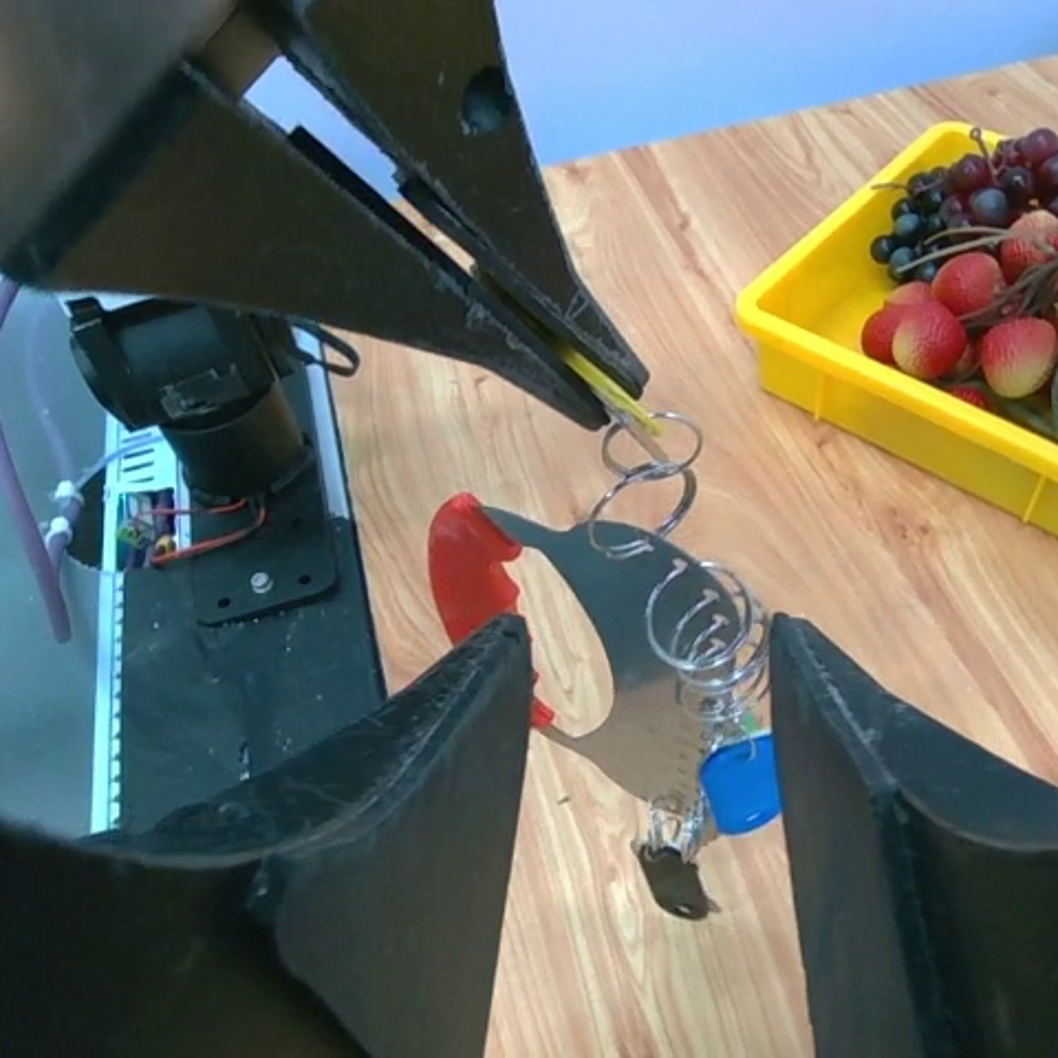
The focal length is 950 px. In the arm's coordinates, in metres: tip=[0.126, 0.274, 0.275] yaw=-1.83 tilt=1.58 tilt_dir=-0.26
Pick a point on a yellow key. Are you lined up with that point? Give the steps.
Yellow key: pixel (616, 393)
Where the gripper would land if it went straight down: (656, 1030)
Gap right in the image ≈ -0.001 m
Gap up in the image ≈ 0.041 m
Image right, in the arm's axes = (cos(yaw), sin(yaw)) = (cos(-1.83), sin(-1.83)) = (-0.256, -0.967)
Image up, in the arm's axes = (-sin(yaw), cos(yaw)) = (0.967, -0.256)
Move = gap right × image right + gap up × image up = -0.001 × (-0.256, -0.967) + 0.041 × (0.967, -0.256) = (0.040, -0.010) m
Target = tip + move = (0.126, 0.274) + (0.040, -0.010) = (0.166, 0.264) m
Length of the move = √(0.040² + (-0.010)²) = 0.041 m
Lined up (within 0.02 m)? 0.041 ≥ 0.02, so no
